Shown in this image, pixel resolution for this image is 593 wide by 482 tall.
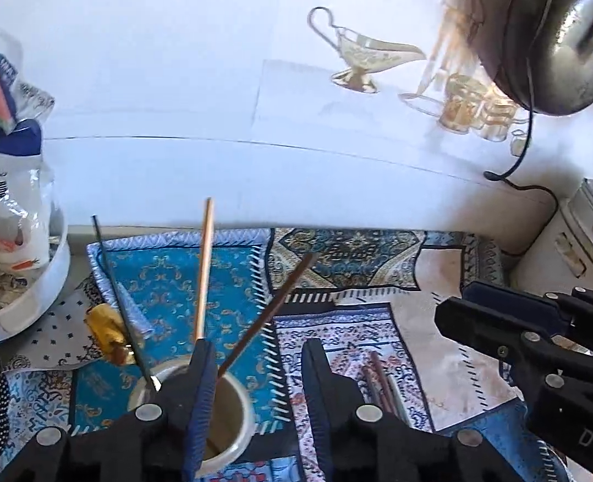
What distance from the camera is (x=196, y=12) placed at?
9.51 inches

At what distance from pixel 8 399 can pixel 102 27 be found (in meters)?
0.345

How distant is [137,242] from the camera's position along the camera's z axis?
1.233ft

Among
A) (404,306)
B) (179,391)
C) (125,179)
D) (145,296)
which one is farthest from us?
(404,306)

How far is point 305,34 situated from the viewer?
0.911ft

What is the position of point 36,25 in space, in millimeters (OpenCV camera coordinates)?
(-233, -212, 196)

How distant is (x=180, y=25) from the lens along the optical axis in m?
0.247

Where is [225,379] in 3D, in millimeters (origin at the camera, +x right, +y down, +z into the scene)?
(-53, 105, 238)

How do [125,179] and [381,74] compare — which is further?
[125,179]

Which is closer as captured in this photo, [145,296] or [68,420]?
[68,420]

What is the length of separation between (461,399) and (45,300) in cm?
49.8

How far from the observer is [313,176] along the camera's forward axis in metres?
0.398

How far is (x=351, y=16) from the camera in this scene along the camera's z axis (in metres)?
0.269

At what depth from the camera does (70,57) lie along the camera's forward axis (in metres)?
0.233

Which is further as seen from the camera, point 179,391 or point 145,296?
point 145,296

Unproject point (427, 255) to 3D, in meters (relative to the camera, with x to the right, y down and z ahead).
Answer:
(0.213, 0.020, 0.518)

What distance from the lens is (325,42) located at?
286 millimetres

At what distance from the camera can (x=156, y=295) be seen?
14.93 inches

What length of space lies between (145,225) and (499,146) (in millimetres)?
492

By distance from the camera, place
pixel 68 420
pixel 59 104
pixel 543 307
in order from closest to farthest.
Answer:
pixel 543 307
pixel 68 420
pixel 59 104

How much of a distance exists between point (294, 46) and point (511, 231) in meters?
0.502

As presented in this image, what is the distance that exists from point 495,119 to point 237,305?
0.418m

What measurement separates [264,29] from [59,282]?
315mm
